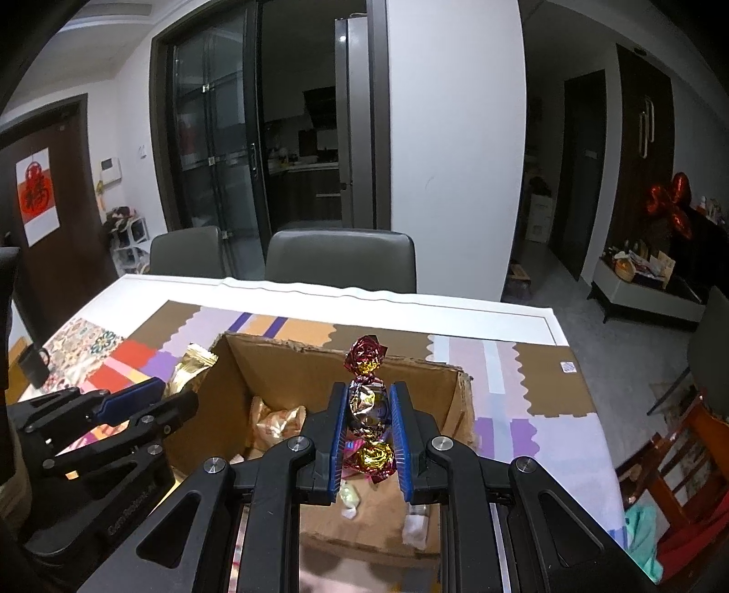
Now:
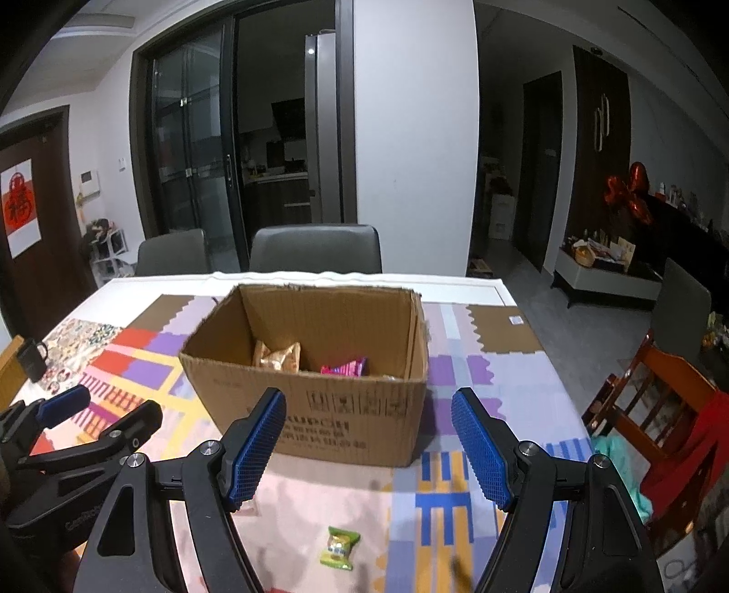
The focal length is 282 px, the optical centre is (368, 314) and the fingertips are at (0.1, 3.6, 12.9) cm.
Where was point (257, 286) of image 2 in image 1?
[248, 339]
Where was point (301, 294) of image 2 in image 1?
[305, 356]
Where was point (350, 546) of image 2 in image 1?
out of view
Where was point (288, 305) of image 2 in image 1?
[289, 363]
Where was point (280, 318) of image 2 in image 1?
[281, 375]
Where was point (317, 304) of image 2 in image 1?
[326, 366]
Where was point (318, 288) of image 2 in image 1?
[326, 351]
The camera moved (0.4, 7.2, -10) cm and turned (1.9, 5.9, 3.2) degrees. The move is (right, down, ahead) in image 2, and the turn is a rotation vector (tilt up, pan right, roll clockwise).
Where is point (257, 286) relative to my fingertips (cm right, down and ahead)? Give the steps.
In image 1: (248, 339)
Lens distortion: small
With the camera's turn undone = (248, 339) rotated by (-1.9, -5.9, -3.2) degrees = (213, 358)
Parallax in y = 358 - 286 = 72 px
Pixels from centre = 358 - 314 = 44 px
Depth = (focal length * move down - pixels from centre * move ahead) / parallax = (282 * 7.2 - 44 * (-10)) / 72 = (2030.4 - (-440)) / 72 = 2470.4 / 72 = 34.3 cm
Right of the camera: about -14.3 cm
Down from the camera: about -3.6 cm
From the fingertips = (right, down, depth) - fingertips = (-14.3, -3.6, 34.3) - (0.1, 3.6, 12.9) = (-14.4, -7.2, 21.4) cm
Would closing now pinch that exact spot? no
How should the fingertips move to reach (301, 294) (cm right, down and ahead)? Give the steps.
In image 1: (305, 356)
Lens distortion: small
With the camera's turn undone = (305, 356) rotated by (-1.9, -5.9, -3.2) degrees = (276, 371)
Parallax in y = 371 - 294 = 77 px
Pixels from centre = 371 - 314 = 57 px
Depth = (focal length * move down - pixels from centre * move ahead) / parallax = (282 * 7.2 - 57 * (-10)) / 77 = (2030.4 - (-570)) / 77 = 2600.4 / 77 = 33.8 cm
Right of the camera: about -8.2 cm
Down from the camera: about -2.4 cm
From the fingertips = (right, down, depth) - fingertips = (-8.2, -2.4, 33.8) - (0.1, 3.6, 12.9) = (-8.3, -6.0, 20.9) cm
Would closing now pinch that exact spot? no
